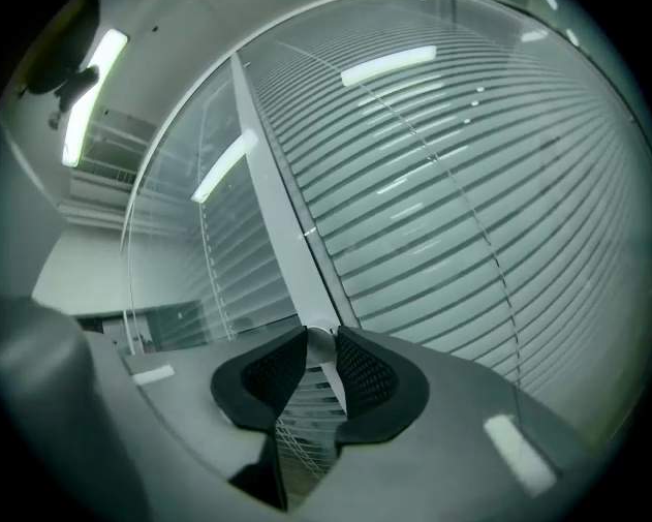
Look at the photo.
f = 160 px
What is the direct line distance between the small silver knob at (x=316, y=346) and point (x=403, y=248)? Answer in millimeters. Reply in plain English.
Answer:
The direct distance between the small silver knob at (x=316, y=346) and point (x=403, y=248) works out to 107 mm.
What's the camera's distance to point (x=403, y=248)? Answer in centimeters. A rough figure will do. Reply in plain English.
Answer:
The z-distance from the camera to point (x=403, y=248) is 13 cm.
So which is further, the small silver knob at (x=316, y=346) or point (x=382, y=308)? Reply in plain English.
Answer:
Comparing how far the small silver knob at (x=316, y=346) and point (x=382, y=308) are from the camera, the farther is point (x=382, y=308).
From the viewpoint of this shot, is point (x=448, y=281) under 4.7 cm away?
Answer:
No
